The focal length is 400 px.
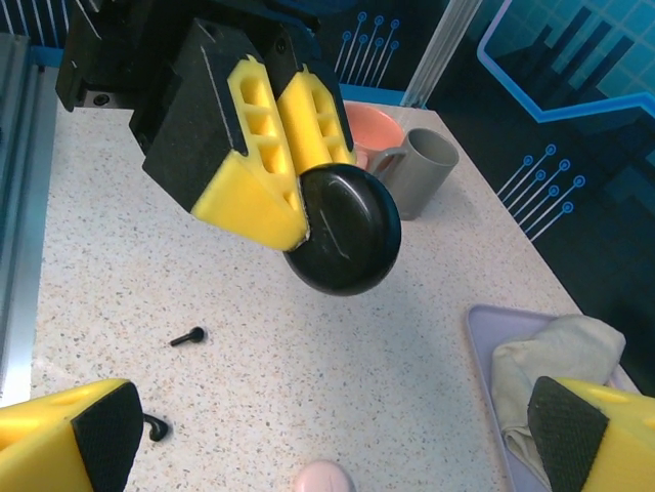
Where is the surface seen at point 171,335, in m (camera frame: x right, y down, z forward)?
(-0.155, 0.084, 0.393)

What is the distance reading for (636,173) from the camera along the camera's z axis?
1.788 feet

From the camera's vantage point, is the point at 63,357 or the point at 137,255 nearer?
the point at 63,357

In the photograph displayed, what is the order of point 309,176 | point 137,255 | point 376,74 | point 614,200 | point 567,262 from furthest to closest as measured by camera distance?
1. point 376,74
2. point 567,262
3. point 614,200
4. point 137,255
5. point 309,176

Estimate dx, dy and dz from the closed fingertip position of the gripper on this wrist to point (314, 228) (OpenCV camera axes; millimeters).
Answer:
(-6, -43, 51)

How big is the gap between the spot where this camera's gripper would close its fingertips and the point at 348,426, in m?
0.330

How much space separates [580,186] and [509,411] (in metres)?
0.380

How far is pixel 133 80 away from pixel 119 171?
16.11 inches

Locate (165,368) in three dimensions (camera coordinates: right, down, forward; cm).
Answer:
(-15.3, 11.0, 37.2)

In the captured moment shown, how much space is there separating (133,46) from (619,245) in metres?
0.651

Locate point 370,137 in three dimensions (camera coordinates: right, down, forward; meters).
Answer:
(0.069, -0.183, 0.655)

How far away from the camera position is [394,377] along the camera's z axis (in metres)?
0.442

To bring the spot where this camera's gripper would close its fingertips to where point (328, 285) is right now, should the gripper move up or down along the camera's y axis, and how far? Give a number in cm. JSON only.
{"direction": "up", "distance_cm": 2.2}

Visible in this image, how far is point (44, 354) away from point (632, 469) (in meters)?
0.416

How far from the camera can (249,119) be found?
0.133 m

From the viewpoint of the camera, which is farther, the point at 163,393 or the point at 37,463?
the point at 163,393

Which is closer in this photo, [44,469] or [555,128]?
[44,469]

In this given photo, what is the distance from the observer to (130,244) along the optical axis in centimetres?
44.2

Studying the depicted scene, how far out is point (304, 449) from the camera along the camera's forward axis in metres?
0.367

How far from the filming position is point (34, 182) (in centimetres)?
45.4

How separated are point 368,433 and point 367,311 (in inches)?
5.57

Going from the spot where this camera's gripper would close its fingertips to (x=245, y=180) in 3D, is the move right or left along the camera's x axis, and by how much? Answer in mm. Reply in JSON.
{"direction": "left", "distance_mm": 28}

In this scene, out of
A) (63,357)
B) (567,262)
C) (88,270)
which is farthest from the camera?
(567,262)

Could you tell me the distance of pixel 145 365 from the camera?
14.51 inches

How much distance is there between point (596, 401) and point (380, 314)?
419mm

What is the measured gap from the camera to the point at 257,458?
1.147ft

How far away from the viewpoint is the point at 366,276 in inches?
5.46
